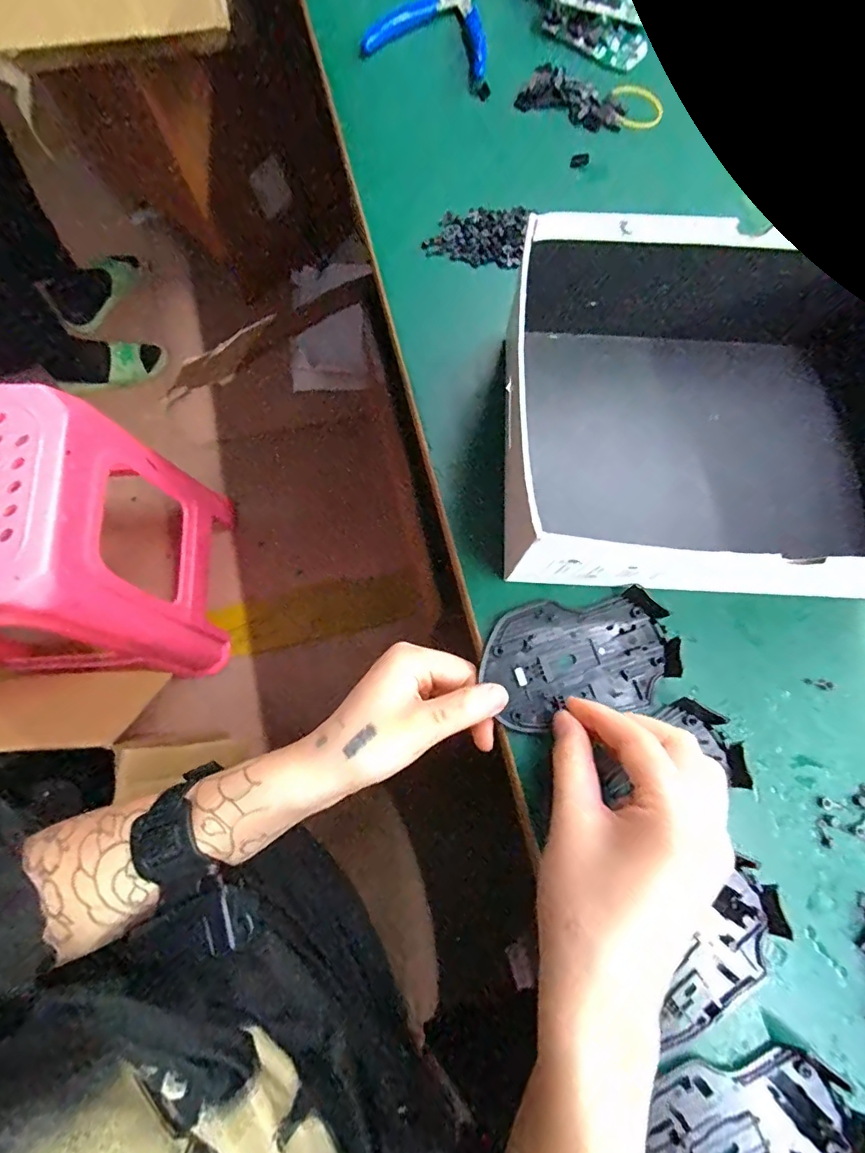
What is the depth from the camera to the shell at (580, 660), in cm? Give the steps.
Edges: (482, 679), (676, 641)
Actual size parallel to the image plane ≈ 11.6 cm
Size in the image = √((676 − 482)² + (679 − 641)²) = 198 px
Focal length ≈ 490 px
Distance = focal length × actual size ÷ size in the image = 490 × 11.6 ÷ 198 = 28.7 cm
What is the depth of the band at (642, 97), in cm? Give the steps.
Edges: (613, 97), (658, 97)
Actual size parallel to the image plane ≈ 3.8 cm
Size in the image = 658 − 613 = 45 px
Distance = focal length × actual size ÷ size in the image = 490 × 3.8 ÷ 45 = 41.4 cm
